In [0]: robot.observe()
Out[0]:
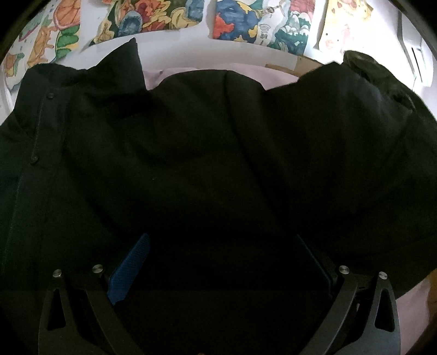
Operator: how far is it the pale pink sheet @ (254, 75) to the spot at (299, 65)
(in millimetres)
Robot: roughly 241 mm
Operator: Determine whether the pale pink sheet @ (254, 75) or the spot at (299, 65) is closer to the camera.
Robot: the pale pink sheet @ (254, 75)
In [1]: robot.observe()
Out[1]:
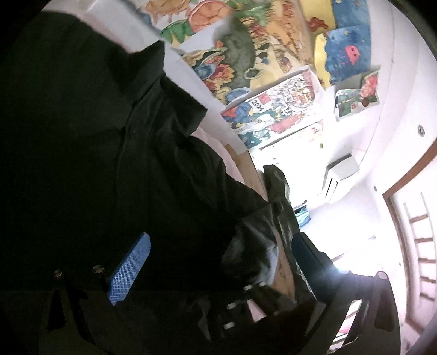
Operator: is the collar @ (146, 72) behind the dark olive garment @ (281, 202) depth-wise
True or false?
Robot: false
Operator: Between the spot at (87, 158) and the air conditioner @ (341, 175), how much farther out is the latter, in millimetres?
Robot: roughly 980 mm
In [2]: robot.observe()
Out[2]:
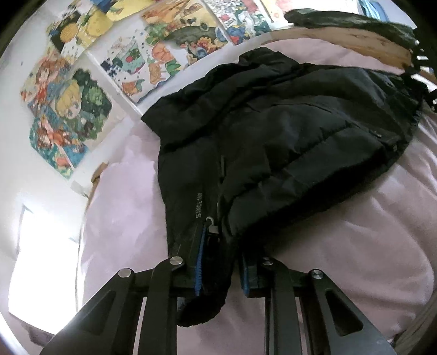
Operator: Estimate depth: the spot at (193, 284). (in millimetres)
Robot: roughly 63 mm
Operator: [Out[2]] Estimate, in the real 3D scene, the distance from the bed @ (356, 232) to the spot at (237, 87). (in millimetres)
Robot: roughly 399 mm
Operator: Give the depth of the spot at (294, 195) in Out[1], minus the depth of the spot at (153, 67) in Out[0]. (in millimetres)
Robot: 1384 mm
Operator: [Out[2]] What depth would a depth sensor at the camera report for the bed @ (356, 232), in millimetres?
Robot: roughly 121 mm
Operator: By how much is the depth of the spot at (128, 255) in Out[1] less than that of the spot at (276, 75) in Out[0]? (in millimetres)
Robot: 133 mm
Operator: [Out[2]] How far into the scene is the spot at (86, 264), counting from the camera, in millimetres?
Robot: roughly 229 mm
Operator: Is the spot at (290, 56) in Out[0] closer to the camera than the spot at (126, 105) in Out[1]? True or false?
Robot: false
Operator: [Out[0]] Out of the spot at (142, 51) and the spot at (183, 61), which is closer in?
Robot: the spot at (142, 51)
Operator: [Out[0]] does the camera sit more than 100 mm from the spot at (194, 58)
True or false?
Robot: true
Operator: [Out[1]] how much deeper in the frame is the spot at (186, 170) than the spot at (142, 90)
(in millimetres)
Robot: roughly 101 mm
